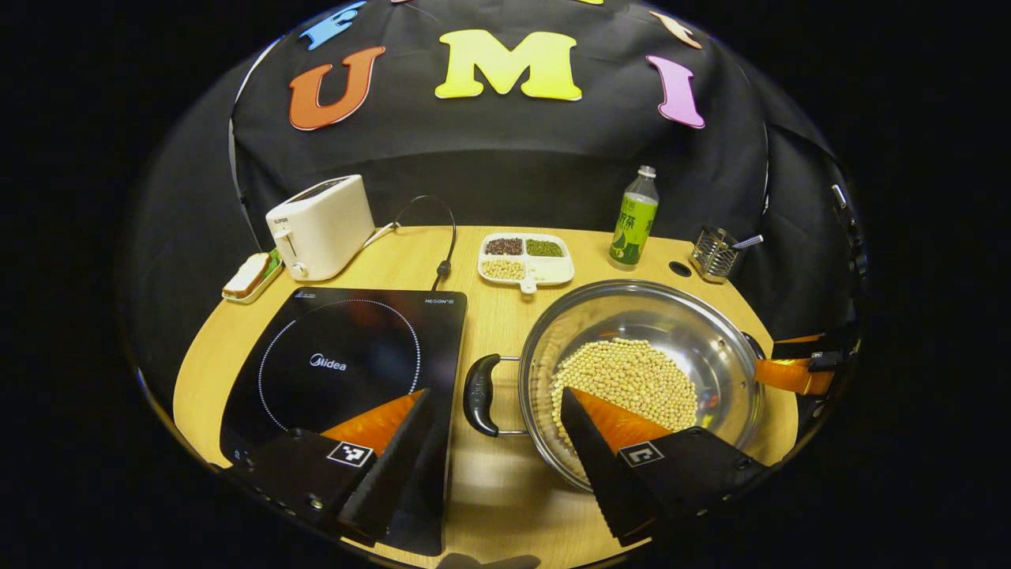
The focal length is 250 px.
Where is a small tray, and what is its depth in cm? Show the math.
Location: (546, 269)
Opposite edges: (477, 261), (572, 264)
Apparent size = sqrt((572 - 477)^2 + (264 - 261)^2) = 95 px
Actual size ≈ 15.5 cm
Depth = focal length * actual size / apparent size = 250 * 15.5 / 95 = 40.8 cm
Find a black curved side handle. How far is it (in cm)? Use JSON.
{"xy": [479, 374], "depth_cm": 18.4}
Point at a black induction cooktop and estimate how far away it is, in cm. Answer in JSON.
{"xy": [356, 346], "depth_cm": 21.3}
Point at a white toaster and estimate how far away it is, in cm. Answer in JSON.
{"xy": [321, 224], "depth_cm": 30.9}
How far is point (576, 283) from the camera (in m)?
0.377
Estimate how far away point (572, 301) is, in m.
0.236
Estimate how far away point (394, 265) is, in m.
0.411
